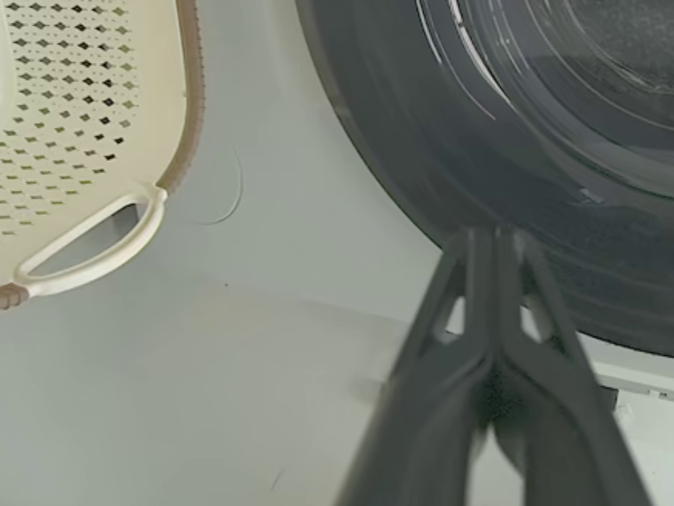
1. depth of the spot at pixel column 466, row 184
Roughly 46.5 cm
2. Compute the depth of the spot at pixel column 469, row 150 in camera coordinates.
Roughly 47.0 cm
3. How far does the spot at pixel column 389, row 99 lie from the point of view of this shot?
Roughly 45.6 cm
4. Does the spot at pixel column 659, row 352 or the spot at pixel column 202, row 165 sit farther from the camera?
The spot at pixel column 202, row 165
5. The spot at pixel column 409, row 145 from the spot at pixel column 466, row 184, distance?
Roughly 4.3 cm
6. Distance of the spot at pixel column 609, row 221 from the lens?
Roughly 45.7 cm
